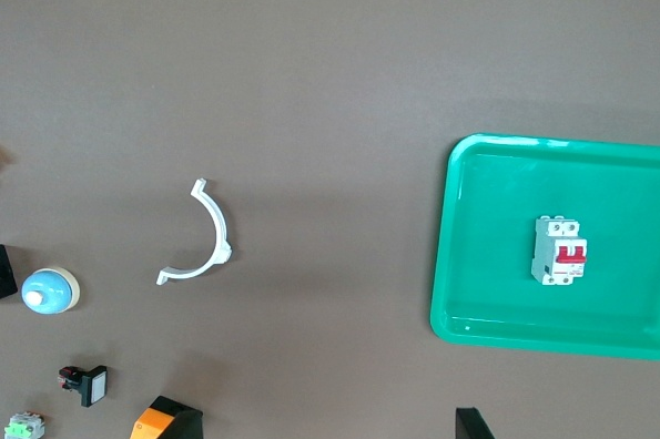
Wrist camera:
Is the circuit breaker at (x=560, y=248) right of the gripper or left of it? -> right
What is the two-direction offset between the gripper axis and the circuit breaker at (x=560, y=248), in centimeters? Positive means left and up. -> [-24.2, 3.6]
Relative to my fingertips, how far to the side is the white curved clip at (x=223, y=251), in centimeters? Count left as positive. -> 15.7
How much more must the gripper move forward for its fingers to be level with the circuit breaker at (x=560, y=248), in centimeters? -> 32.1
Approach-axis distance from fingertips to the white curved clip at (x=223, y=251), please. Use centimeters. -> 39.3
